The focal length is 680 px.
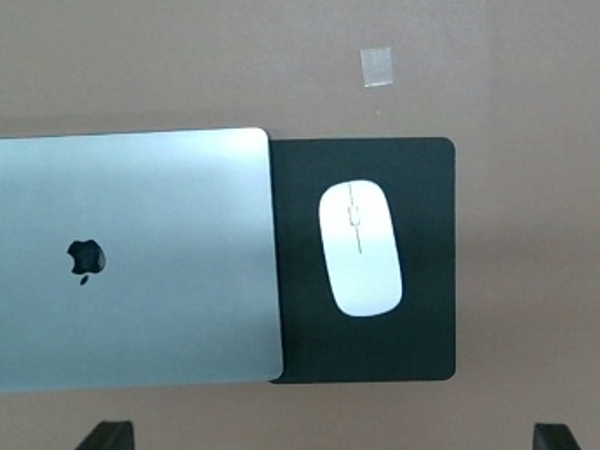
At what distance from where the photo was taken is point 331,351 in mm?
577

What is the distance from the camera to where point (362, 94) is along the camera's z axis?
1.775ft

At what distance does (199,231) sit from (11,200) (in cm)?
15.3

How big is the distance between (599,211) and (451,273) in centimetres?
13.4

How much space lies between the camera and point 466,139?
1.766 feet

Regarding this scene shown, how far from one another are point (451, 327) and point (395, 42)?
24.1 cm

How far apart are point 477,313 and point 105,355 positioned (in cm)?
31.1

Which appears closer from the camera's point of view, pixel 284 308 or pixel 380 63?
pixel 380 63

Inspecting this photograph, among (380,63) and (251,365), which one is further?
(251,365)

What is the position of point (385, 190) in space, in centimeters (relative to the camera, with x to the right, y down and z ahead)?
(7.1, -2.9, 55.1)

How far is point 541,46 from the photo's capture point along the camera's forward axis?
520 millimetres

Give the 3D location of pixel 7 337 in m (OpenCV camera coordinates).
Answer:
(-0.238, 0.092, 0.590)

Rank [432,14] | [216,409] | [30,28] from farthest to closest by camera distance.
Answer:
[216,409] → [30,28] → [432,14]

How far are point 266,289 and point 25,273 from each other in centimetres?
19.7

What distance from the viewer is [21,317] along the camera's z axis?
58.6 centimetres

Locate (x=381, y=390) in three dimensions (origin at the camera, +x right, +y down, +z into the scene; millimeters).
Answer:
(71, 141, 580)

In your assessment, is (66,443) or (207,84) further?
(66,443)

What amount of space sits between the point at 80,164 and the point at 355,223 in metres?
0.225

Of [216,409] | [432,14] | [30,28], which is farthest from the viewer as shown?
[216,409]

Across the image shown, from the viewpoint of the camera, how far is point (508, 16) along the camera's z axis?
51.8 centimetres

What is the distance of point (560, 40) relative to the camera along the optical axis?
517mm

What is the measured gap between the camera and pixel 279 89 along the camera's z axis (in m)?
0.547

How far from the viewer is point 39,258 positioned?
22.65 inches
